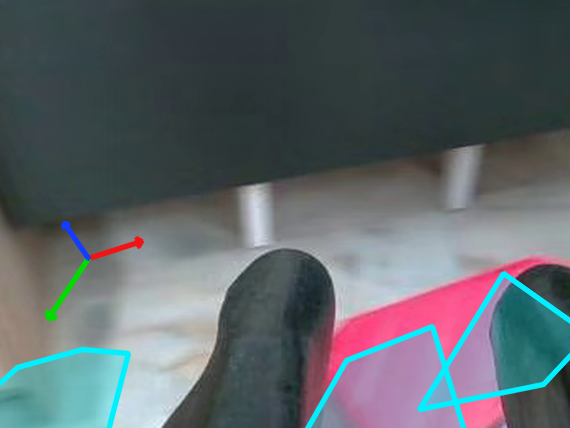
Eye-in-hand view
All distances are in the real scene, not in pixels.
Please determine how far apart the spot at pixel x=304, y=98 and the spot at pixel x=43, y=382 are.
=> approx 21.7 in
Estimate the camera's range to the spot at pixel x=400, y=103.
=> The camera is 40.7 in from the spot at pixel x=400, y=103.
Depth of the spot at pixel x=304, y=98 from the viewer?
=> That's 38.7 in.
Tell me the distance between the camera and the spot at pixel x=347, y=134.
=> The camera is 41.1 in from the spot at pixel x=347, y=134.
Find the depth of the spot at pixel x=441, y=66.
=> That's 39.9 in.
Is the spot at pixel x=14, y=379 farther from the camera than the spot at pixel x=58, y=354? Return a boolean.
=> False
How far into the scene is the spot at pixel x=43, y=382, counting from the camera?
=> Its depth is about 38.6 in.
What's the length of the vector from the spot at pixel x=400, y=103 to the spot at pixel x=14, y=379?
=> Approximately 26.5 in.
